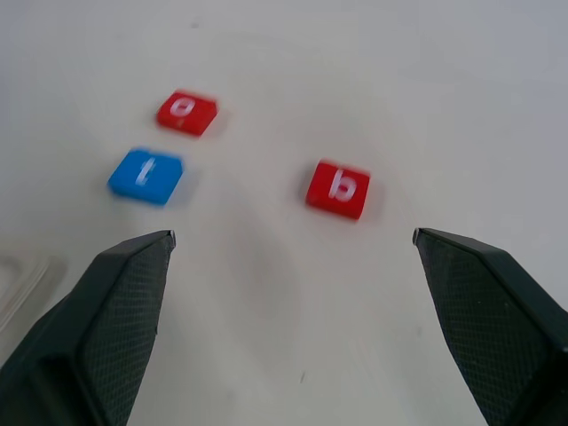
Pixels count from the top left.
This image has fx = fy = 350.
(1) ok so the surface at (x=353, y=345) and the surface at (x=235, y=240), which one is further away from the camera in this shot
Solution: The surface at (x=235, y=240).
(2) Compare the depth of the surface at (x=398, y=200) and the surface at (x=153, y=270). Which is farther?
Solution: The surface at (x=398, y=200).
(3) What's the camera's distance to the surface at (x=255, y=190) in cm?
Solution: 20.6 cm.
(4) Depth estimate for the surface at (x=111, y=382), please. In cm, please.
Solution: 6.4 cm.
(5) I want to know how far the surface at (x=59, y=271) is from the camera. In cm, please.
Solution: 16.5 cm.
